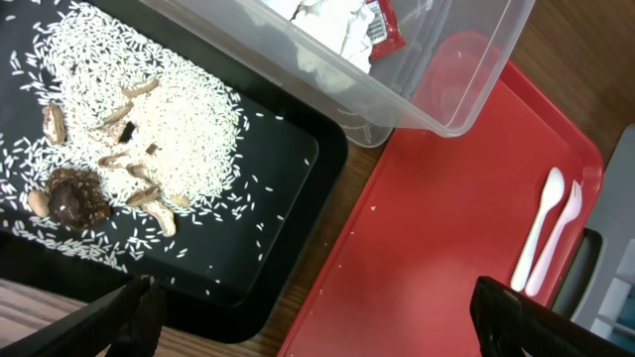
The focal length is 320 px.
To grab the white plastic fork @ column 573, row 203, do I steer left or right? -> right
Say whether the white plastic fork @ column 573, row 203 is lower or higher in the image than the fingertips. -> The white plastic fork @ column 573, row 203 is higher in the image.
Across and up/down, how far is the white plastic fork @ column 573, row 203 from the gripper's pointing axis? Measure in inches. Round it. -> Go 13 inches right and 5 inches down.
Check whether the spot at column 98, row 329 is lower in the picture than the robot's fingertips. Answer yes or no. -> Yes.
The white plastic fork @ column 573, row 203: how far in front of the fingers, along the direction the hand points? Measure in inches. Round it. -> About 11 inches along the axis.
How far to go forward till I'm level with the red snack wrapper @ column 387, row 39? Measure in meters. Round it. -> The red snack wrapper @ column 387, row 39: 0.24 meters.
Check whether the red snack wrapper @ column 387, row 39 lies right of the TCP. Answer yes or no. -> yes
